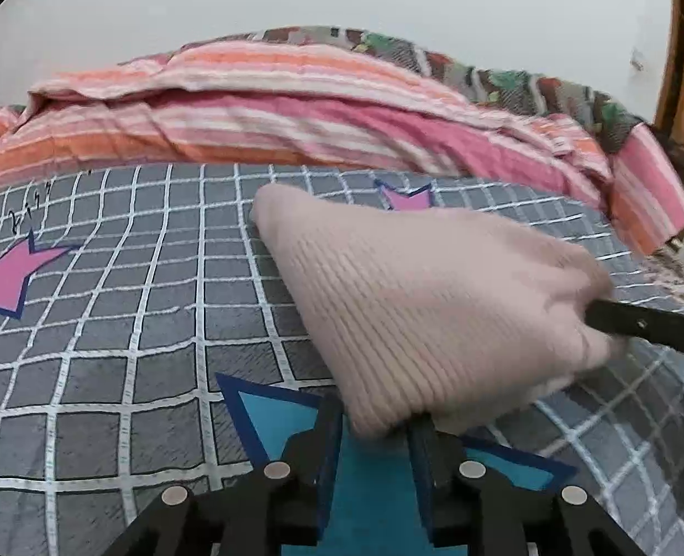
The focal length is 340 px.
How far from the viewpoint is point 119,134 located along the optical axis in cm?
35.6

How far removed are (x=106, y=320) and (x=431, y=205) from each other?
14.95 inches

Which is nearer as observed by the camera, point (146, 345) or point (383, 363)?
point (383, 363)

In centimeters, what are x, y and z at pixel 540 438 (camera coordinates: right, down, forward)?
(9.7, 7.7, 13.3)

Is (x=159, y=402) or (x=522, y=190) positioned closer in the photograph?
(x=159, y=402)

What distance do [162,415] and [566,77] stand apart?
976mm

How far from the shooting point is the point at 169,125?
0.373m

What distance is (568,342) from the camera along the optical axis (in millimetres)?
125

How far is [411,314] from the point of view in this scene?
12.6 centimetres

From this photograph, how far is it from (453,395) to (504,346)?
0.033 metres

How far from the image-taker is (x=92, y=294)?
200 millimetres

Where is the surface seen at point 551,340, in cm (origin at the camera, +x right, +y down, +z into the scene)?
(8.9, 2.5, 12.3)

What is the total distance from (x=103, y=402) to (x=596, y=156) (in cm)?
80.0

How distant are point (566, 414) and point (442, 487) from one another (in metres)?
0.131

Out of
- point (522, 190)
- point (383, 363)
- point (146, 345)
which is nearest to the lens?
point (383, 363)

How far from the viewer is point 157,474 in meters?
0.103

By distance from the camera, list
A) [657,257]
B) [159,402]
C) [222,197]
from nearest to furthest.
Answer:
1. [159,402]
2. [222,197]
3. [657,257]

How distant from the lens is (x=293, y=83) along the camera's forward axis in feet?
1.284

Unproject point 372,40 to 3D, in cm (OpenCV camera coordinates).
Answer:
(4.4, -44.7, 52.0)

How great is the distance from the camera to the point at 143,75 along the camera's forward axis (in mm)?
364

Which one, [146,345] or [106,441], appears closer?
[106,441]

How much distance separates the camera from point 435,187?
0.443 metres

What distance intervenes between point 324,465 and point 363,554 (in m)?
0.051
